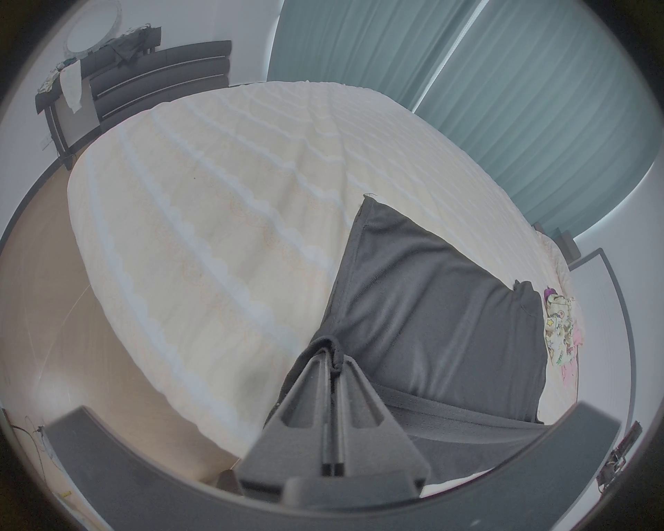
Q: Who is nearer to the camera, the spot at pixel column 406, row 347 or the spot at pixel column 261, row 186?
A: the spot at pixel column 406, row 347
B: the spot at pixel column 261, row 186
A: A
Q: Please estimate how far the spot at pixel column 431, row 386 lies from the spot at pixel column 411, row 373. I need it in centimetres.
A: 3 cm.
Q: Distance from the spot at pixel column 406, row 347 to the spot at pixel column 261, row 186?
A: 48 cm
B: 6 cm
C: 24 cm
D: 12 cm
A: C
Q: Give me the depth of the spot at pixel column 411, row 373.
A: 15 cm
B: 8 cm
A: A
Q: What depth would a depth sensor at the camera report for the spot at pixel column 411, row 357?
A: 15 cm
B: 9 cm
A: A
